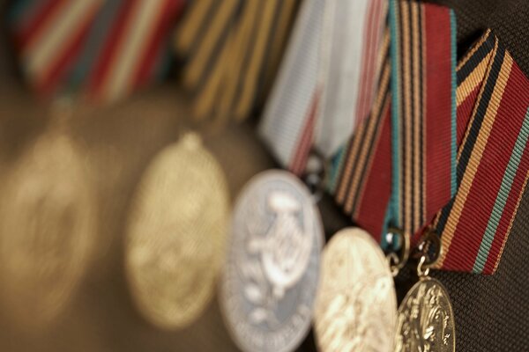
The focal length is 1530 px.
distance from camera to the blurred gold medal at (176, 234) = 27.3 cm
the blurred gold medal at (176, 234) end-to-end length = 3.5 cm
